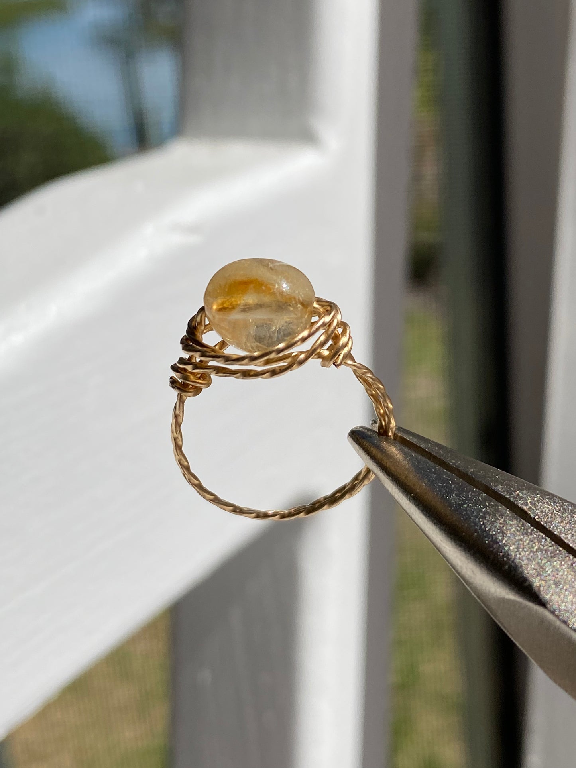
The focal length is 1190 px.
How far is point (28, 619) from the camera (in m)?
0.119
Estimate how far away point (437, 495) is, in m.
0.103
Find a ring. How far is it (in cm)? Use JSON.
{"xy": [269, 351], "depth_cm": 10.5}
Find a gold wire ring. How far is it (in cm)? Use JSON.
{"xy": [272, 367], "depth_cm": 10.6}
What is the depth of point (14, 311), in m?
0.114
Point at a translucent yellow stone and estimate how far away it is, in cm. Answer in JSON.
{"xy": [259, 303], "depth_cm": 10.7}
